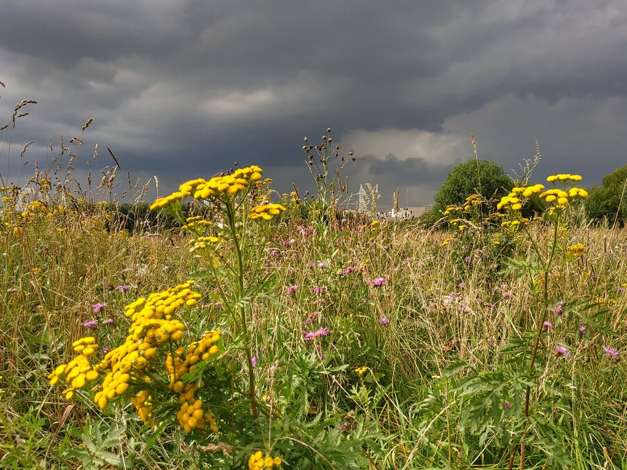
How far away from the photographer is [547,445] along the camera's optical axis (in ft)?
5.19

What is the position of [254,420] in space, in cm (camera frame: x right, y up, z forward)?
(-19, -62, 143)

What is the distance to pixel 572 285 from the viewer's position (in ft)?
11.5

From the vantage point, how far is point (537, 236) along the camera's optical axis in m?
4.52

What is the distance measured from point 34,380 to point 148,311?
7.58 feet

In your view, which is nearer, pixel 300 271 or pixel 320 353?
pixel 320 353

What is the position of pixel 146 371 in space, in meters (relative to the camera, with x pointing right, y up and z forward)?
(-0.53, -0.44, 1.39)

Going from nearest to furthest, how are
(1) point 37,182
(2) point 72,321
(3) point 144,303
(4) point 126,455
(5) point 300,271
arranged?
(3) point 144,303 < (4) point 126,455 < (2) point 72,321 < (5) point 300,271 < (1) point 37,182

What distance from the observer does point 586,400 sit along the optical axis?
8.20 feet

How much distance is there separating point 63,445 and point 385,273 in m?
2.94

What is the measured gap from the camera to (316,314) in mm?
3105

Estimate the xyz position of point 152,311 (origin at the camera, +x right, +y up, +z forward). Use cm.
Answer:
(-53, -26, 144)

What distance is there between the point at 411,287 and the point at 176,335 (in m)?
2.62

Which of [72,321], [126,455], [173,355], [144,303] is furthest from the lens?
[72,321]

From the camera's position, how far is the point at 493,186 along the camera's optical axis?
81.9 ft

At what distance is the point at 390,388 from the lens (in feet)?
9.37

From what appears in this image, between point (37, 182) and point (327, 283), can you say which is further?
point (37, 182)

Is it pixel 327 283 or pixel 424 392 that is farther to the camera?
pixel 327 283

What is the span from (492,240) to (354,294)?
2.15 m

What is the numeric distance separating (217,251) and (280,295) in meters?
1.41

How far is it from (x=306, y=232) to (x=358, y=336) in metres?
1.51

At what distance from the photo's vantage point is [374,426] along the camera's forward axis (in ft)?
6.81

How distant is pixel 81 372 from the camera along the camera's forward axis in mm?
1505
